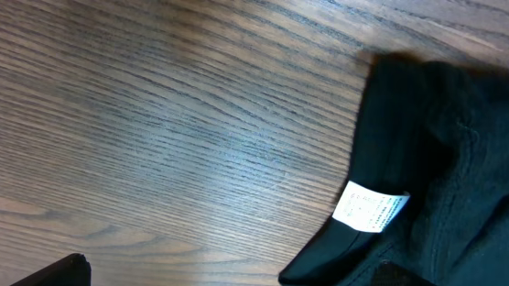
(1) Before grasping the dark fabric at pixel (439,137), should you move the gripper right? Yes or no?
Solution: Yes
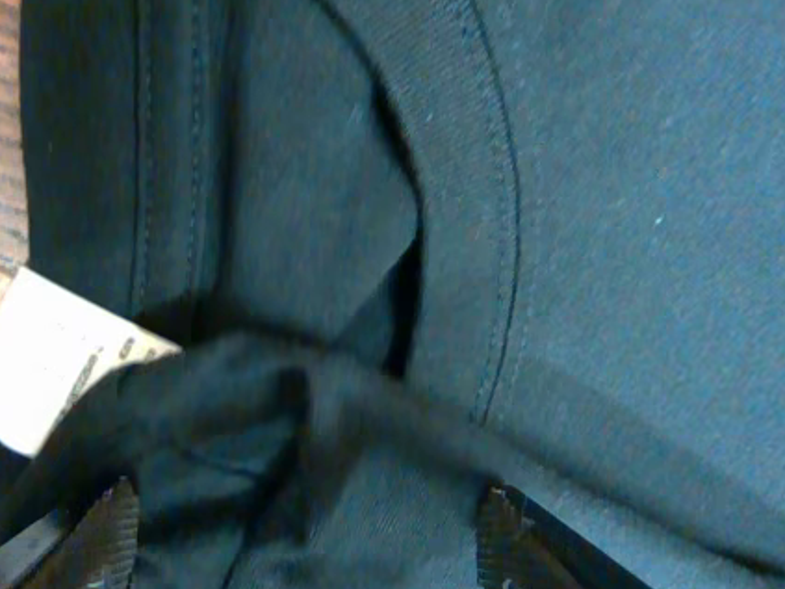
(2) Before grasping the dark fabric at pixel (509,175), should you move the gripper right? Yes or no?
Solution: Yes
